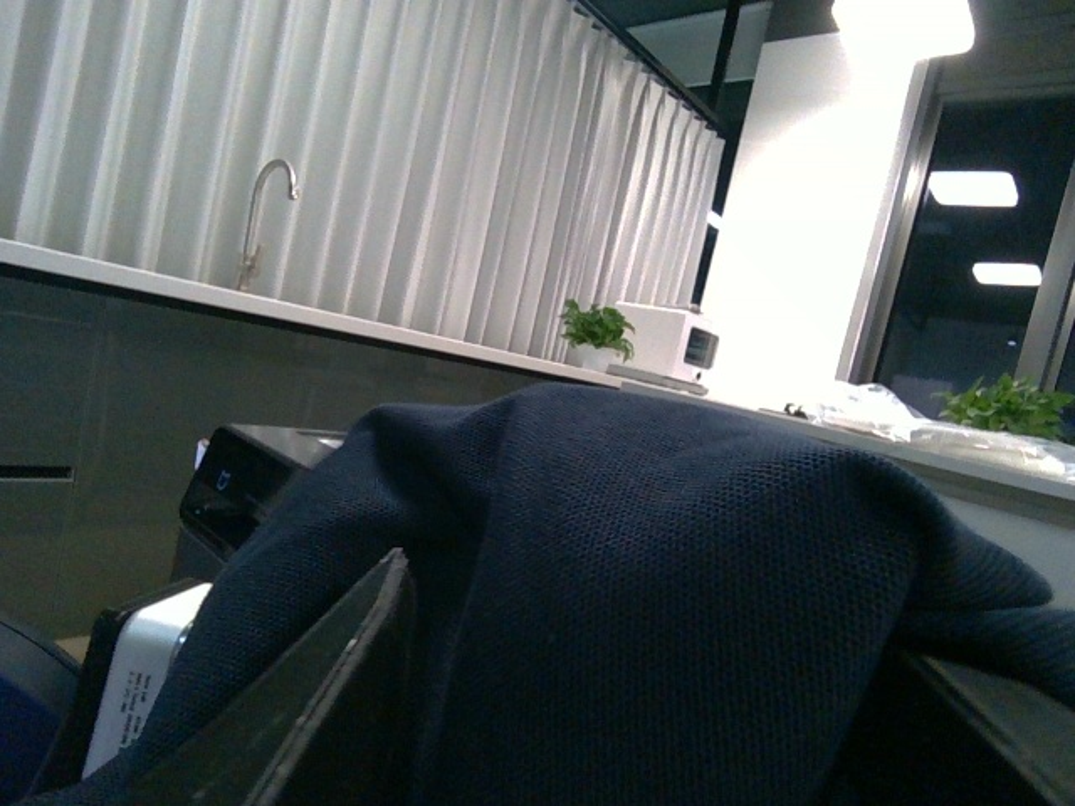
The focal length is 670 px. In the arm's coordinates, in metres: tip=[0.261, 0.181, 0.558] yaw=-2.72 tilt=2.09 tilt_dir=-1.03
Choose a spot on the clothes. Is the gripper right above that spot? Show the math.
Clothes: pixel (672, 489)
Where the gripper would land: (590, 561)
Error right in the image: about 0.005 m
Error up in the image: about -0.020 m, after correcting for the viewing angle (in raw pixels, the point is above the landing spot)
Image right, in the arm's axes = (cos(yaw), sin(yaw)) = (cos(-2.72), sin(-2.72)) = (-0.912, -0.409)
Image up, in the arm's axes = (-sin(yaw), cos(yaw)) = (0.409, -0.912)
Move = error right * image right + error up * image up = 0.005 * (-0.912, -0.409) + (-0.020) * (0.409, -0.912) = (-0.013, 0.016) m
Target = tip + move = (0.261, 0.181) + (-0.013, 0.016) = (0.248, 0.197) m
Length of the move = sqrt((-0.013)^2 + 0.016^2) = 0.021 m
Lined up (within 0.02 m)? 0.021 >= 0.02, so no
